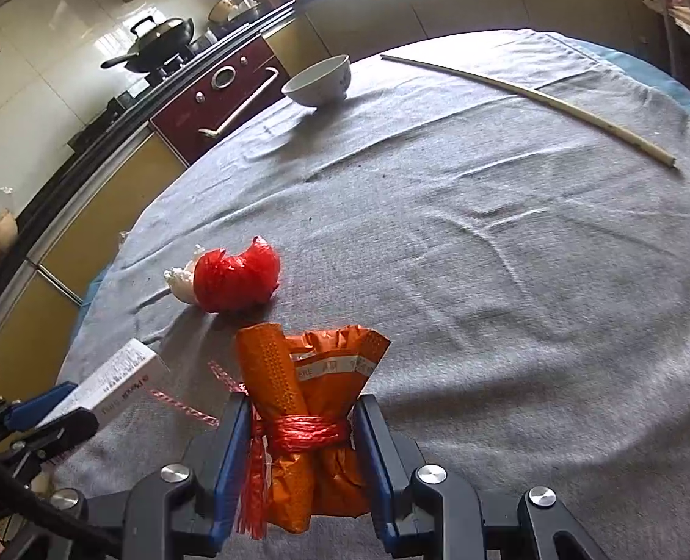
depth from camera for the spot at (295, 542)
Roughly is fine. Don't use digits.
Six inches.
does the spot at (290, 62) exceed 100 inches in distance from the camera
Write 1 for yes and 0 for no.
0
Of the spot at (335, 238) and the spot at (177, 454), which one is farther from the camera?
The spot at (335, 238).
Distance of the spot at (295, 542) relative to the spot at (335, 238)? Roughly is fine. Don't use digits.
Nine inches.
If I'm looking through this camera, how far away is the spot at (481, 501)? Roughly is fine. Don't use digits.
Three inches.
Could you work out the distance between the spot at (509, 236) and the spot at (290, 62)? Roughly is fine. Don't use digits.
Fifty inches.
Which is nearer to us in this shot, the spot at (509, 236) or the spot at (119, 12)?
The spot at (509, 236).
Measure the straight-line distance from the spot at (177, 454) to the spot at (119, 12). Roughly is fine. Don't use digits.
Seventy-one inches.
